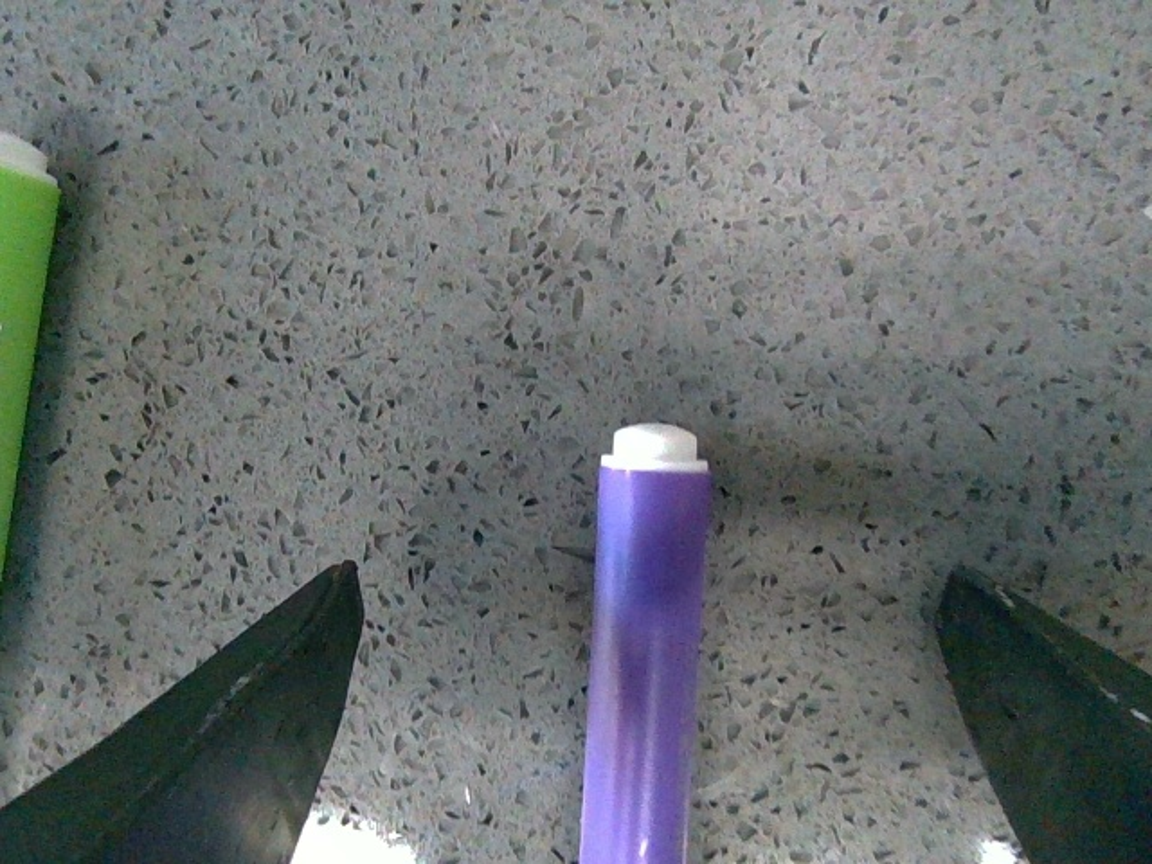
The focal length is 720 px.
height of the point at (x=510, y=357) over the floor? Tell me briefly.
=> It's 0.000 m up.
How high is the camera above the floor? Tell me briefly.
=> It's 0.107 m up.
